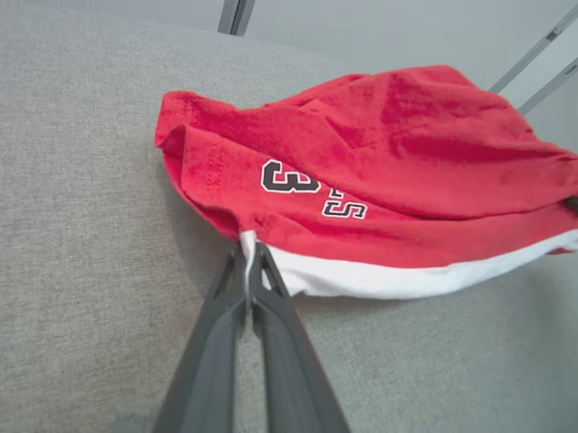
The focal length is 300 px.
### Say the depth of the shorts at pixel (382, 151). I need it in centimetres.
Approx. 19.4 cm

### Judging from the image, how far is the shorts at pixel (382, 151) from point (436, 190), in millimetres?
Approx. 41 mm

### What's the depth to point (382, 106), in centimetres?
Approx. 19.9 cm

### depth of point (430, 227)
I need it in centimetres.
Approx. 17.7 cm

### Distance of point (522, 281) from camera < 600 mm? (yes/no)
Yes

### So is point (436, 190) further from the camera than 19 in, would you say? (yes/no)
No

